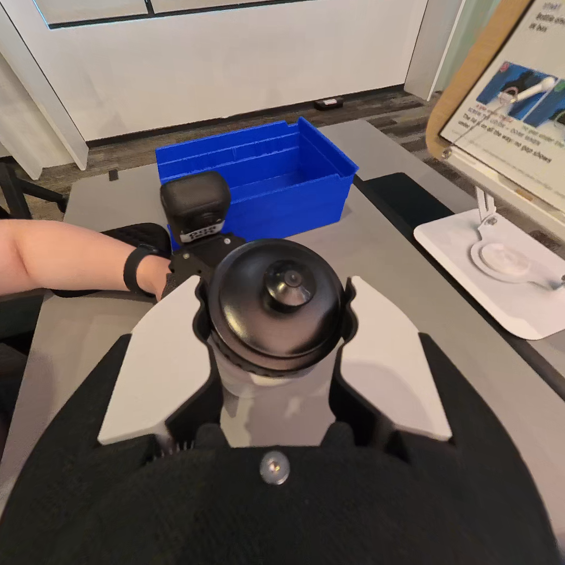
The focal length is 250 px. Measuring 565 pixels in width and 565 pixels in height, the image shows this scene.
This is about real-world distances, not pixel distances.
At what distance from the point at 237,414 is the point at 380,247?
0.33 meters

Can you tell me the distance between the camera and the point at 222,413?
0.904ft

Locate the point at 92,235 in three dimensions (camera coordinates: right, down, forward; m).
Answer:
(-0.244, -0.061, 0.324)

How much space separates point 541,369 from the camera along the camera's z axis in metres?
0.29

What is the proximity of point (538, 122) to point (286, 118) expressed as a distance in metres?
2.81

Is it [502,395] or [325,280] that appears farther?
[502,395]

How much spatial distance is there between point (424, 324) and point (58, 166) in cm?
294.3

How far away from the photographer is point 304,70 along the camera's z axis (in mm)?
2518

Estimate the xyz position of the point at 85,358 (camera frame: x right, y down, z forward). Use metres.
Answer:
(-0.255, 0.097, 0.321)

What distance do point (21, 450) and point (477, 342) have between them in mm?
532

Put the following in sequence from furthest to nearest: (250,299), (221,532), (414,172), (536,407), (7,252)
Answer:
(414,172) > (7,252) > (536,407) > (250,299) > (221,532)

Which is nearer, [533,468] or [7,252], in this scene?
[533,468]

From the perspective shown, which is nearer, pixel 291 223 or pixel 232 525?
pixel 232 525

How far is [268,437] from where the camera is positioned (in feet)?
0.85

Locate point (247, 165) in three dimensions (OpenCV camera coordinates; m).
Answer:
(-0.072, -0.236, 0.517)

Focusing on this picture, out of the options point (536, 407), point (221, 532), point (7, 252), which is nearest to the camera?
point (221, 532)

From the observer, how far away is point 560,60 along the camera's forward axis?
0.25 metres

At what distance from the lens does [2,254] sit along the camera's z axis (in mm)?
305

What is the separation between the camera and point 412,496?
0.05 metres

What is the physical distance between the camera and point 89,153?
2269 millimetres

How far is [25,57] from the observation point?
1.74 metres

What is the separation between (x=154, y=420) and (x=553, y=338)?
0.45 metres
